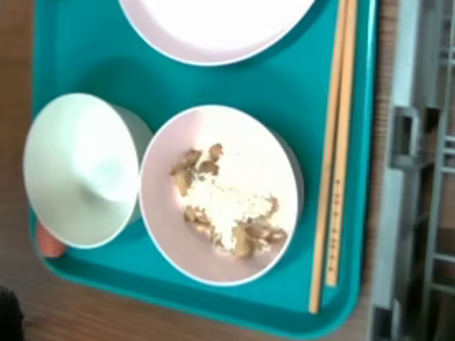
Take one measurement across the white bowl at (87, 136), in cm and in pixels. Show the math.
Actual span ≈ 11.9 cm
Edges: (71, 246), (94, 97)
Span in the image = √((94 - 71)² + (246 - 97)²) = 151 px
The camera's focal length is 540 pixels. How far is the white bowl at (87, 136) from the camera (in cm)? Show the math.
Depth = focal length · actual span / span in the image = 540 · 11.9 / 151 = 42.6 cm
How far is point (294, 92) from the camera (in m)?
0.375
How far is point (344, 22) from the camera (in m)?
0.353
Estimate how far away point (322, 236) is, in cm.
36.2
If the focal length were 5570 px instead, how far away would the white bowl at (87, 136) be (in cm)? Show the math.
Depth = focal length · actual span / span in the image = 5570 · 11.9 / 151 = 439.0 cm
